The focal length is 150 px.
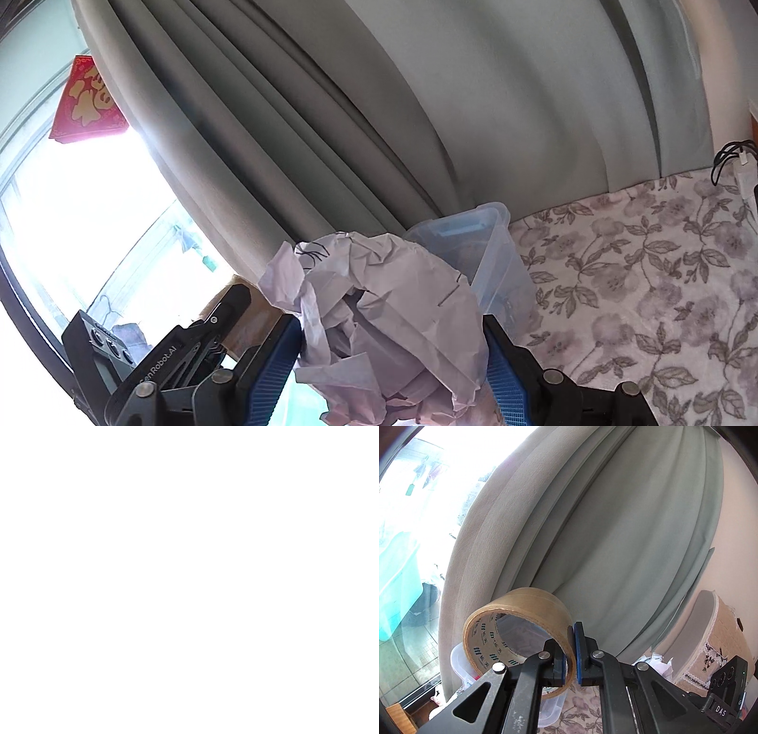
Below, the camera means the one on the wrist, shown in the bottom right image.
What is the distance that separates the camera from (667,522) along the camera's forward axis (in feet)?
1.283

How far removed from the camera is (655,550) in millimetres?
426

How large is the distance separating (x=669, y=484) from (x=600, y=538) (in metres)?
0.397

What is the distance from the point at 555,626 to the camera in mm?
92

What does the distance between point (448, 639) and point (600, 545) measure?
48.3 cm

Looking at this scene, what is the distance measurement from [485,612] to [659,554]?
1.713ft

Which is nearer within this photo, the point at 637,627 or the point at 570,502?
the point at 570,502

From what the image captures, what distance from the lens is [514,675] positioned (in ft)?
0.221

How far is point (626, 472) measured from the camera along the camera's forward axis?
1.219ft

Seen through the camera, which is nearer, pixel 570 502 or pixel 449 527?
pixel 570 502

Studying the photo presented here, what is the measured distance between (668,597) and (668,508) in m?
0.340

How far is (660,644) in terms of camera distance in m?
0.535

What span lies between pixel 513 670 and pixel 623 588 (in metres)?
0.480

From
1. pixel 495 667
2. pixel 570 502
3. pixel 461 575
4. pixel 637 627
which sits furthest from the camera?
pixel 637 627

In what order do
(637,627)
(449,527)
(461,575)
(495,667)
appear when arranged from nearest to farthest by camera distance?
1. (495,667)
2. (461,575)
3. (637,627)
4. (449,527)

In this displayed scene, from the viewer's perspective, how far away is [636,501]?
38.1 centimetres

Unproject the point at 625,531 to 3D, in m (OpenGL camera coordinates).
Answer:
(0.186, 0.186, -0.417)

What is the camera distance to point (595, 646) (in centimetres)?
9.0

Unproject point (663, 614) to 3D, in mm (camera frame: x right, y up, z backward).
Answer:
(364, -99, -458)

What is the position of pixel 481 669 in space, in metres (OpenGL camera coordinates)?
(-0.078, -0.073, -0.100)

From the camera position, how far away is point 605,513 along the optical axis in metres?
0.428

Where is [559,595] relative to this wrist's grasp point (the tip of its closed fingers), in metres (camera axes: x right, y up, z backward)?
(-0.028, 0.010, -0.388)

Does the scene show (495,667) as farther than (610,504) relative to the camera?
No

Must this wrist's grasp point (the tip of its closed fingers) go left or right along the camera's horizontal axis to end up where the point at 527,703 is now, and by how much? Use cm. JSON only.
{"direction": "left", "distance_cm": 1.7}

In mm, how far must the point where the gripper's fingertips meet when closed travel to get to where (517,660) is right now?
70

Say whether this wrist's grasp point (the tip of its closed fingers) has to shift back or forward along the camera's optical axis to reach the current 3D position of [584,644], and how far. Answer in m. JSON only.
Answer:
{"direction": "back", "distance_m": 0.040}

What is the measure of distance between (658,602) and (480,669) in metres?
0.535
